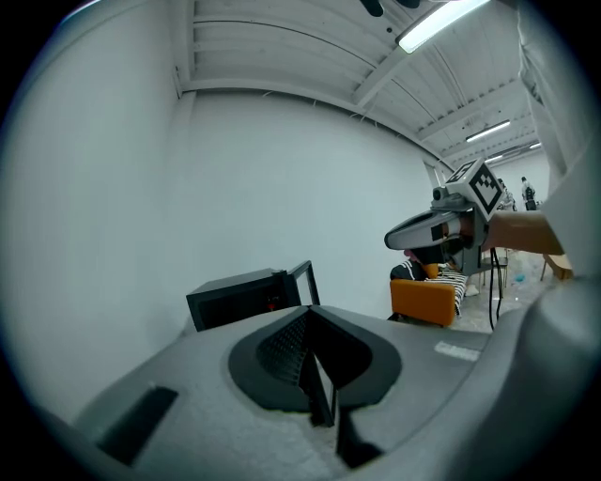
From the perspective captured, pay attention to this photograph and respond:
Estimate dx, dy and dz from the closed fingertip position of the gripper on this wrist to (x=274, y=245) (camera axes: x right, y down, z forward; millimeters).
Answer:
(-203, -4, 864)

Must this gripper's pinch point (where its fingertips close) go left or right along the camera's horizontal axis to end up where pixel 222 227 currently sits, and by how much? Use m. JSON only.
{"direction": "left", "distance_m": 0.535}

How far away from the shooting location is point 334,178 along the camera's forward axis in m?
1.23

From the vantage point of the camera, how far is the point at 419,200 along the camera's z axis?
182.8 cm

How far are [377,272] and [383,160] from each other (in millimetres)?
1445

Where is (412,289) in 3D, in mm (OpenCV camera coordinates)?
(1085, 507, 1150)

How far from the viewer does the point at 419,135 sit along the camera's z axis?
1963mm

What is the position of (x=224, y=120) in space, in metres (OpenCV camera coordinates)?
(-0.665, -1.010, 0.915)

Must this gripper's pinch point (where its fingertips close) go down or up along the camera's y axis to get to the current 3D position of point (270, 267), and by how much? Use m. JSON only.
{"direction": "down", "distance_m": 0.144}

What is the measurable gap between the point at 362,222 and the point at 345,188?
36.5 centimetres

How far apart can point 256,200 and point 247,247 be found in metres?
0.34

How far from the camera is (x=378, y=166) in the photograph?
4.988 ft

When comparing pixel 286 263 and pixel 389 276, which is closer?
pixel 286 263

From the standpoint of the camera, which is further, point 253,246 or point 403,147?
point 403,147

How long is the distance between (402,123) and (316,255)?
2.74m

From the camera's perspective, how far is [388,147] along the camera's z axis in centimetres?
169.1

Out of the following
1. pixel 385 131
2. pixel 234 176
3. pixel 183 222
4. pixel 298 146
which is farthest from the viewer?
pixel 385 131

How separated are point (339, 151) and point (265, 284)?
1.43 meters

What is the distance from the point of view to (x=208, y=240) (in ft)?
2.65

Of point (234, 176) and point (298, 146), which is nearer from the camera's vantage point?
point (234, 176)

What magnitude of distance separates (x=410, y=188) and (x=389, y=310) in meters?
1.75

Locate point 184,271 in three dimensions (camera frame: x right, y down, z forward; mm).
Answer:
(-730, 201, 718)

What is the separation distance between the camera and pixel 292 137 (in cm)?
112.5

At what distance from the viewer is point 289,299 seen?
1.663 feet

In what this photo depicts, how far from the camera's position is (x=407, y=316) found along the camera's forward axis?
126.7cm

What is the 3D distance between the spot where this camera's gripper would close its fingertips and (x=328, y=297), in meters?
1.08

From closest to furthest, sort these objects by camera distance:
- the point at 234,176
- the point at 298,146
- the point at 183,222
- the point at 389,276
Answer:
the point at 183,222 → the point at 234,176 → the point at 298,146 → the point at 389,276
